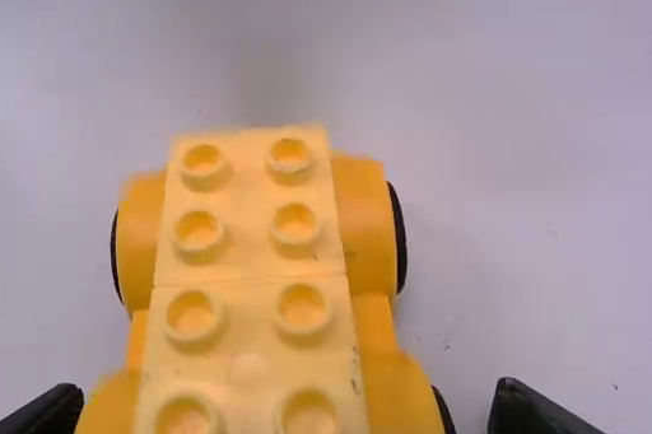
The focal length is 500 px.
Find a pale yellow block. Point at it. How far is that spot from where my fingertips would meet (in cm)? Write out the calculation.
Where the fingertips would meet: pixel (286, 410), depth ≈ 9.5 cm
Pale yellow block: pixel (248, 208), depth ≈ 9.1 cm
Forward = object depth - fingertip depth = 9.1 - 9.5 = -0.4 cm
Right of the fingertips ≈ -0.7 cm
Down from the fingertips ≈ -3.8 cm
Distance = √(forward² + right² + down²) = √((-0.4)² + (-0.7)² + (-3.8)²) = 3.9 cm
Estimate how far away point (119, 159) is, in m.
0.160
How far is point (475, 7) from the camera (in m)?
0.203
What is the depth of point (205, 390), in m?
0.070
